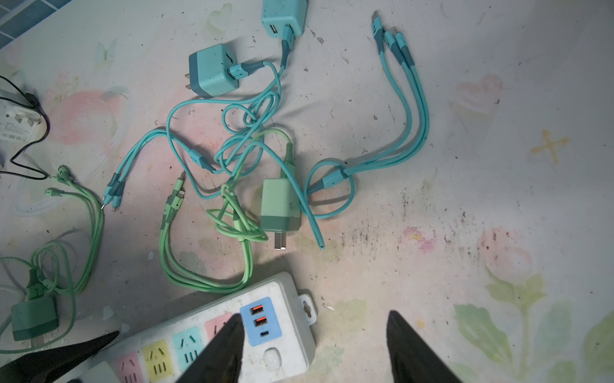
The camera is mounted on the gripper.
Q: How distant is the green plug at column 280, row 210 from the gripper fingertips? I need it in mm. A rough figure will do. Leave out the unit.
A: 105
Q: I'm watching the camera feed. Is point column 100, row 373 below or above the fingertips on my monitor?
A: below
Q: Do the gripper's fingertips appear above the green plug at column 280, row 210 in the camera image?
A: no
